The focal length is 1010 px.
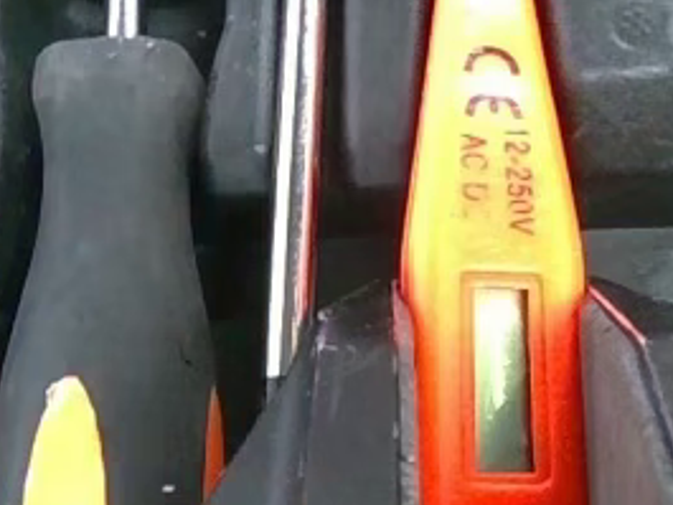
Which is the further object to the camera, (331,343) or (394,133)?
(394,133)

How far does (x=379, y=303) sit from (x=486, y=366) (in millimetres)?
12

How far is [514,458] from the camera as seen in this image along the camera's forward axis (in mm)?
88

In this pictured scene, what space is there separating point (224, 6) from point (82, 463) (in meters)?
0.057

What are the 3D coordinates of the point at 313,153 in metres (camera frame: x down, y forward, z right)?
(-0.011, 0.112, -0.002)

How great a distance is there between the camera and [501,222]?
95 millimetres

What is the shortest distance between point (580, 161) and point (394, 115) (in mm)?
21

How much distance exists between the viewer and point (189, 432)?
10.4 centimetres

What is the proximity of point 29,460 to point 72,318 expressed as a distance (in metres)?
0.015

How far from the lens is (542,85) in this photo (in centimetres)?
10.1

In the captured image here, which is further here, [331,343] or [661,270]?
[661,270]

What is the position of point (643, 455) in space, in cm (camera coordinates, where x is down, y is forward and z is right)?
(1.4, 7.0, 2.2)

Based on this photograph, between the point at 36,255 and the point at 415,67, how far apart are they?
0.046 metres

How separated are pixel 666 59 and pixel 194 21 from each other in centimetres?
5.6

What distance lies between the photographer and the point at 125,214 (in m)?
0.109

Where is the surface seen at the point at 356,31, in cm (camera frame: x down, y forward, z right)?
(-2.5, 11.4, 0.2)

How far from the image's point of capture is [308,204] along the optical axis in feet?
0.364

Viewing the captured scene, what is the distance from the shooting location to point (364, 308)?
93mm

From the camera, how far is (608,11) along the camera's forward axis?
4.14 inches

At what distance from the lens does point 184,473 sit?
102mm

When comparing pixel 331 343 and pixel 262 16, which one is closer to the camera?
pixel 331 343
